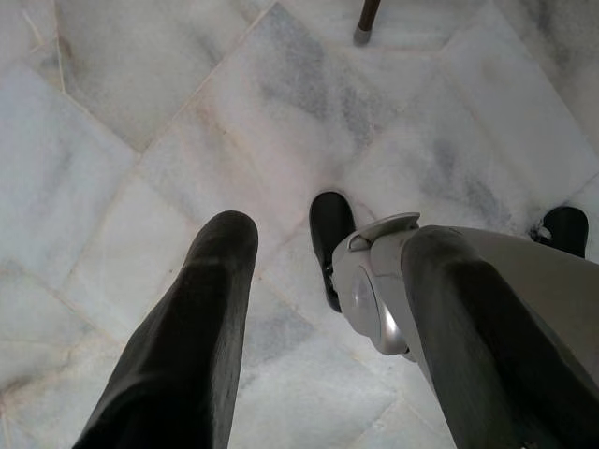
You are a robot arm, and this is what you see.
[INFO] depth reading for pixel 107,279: 66 centimeters
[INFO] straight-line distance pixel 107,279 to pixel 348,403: 47 centimeters
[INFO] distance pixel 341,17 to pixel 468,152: 30 centimeters
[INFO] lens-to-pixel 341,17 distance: 60 centimeters
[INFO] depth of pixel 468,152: 61 centimeters
